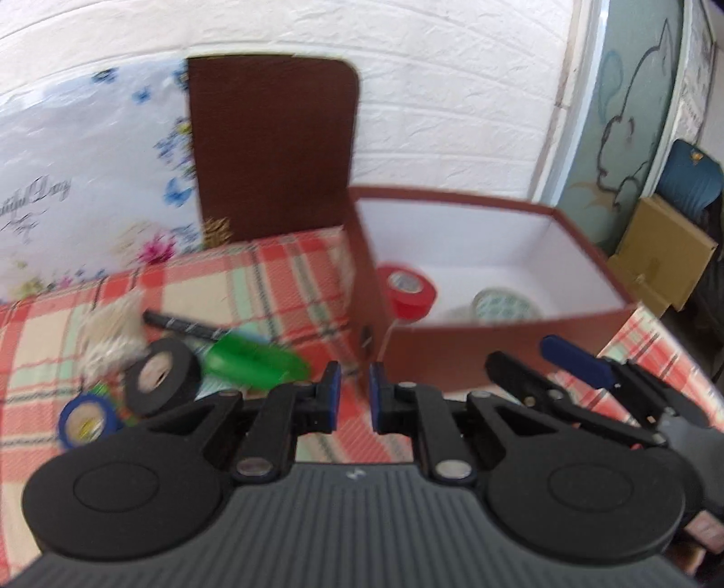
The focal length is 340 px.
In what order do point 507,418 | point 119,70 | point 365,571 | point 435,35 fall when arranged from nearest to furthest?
point 365,571 < point 507,418 < point 119,70 < point 435,35

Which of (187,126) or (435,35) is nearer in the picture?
(187,126)

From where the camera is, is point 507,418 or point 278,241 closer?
point 507,418

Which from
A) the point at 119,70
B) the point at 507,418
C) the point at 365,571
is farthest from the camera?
the point at 119,70

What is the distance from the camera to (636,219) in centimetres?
90.1

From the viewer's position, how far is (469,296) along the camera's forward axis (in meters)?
0.382

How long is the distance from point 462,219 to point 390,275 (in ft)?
0.365

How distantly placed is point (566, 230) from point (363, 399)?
319mm

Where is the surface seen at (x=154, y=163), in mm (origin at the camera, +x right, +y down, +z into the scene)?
(-218, -141, 306)

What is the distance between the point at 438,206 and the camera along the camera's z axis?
1.138ft

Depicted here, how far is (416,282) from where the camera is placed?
13.07 inches

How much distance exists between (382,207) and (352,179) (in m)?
0.155

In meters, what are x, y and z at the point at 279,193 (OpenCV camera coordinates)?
(-0.093, -0.123, 0.407)

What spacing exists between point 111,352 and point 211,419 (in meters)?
0.227

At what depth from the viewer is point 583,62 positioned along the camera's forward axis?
0.465 metres

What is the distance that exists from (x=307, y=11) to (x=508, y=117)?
41.0 centimetres

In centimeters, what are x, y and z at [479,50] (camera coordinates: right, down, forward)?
(20.1, -38.1, 40.6)

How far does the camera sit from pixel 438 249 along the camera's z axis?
0.389 metres

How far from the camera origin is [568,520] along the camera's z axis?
0.038 m

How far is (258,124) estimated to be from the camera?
1.116ft

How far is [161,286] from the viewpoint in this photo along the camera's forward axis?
0.332 m

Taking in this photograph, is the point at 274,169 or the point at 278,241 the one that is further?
the point at 278,241

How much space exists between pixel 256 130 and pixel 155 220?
15.9 centimetres
